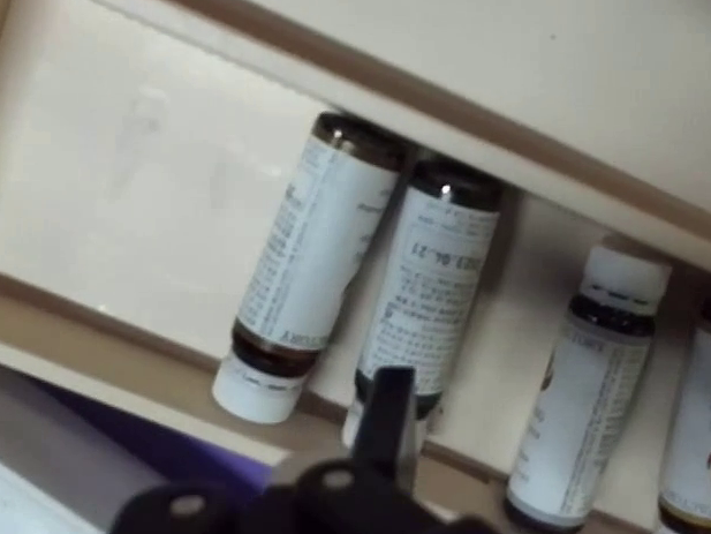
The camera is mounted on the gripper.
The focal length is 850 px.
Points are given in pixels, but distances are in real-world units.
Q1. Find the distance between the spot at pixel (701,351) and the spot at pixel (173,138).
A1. 5.8 in

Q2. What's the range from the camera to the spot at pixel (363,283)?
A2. 9.1 in

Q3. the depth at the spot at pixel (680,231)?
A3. 8.0 in

